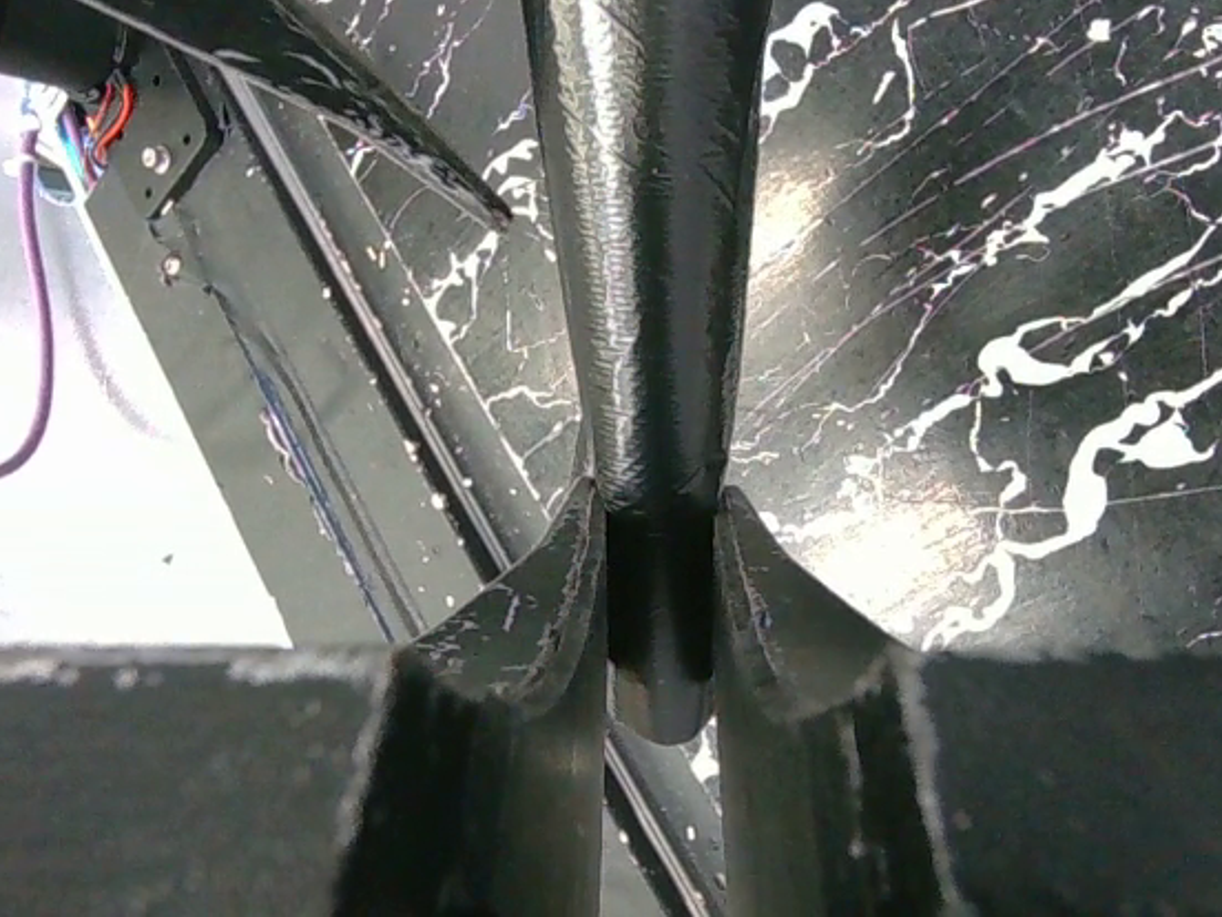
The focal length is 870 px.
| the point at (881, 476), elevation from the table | 0.000 m |
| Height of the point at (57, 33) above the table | 0.045 m |
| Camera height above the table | 0.289 m |
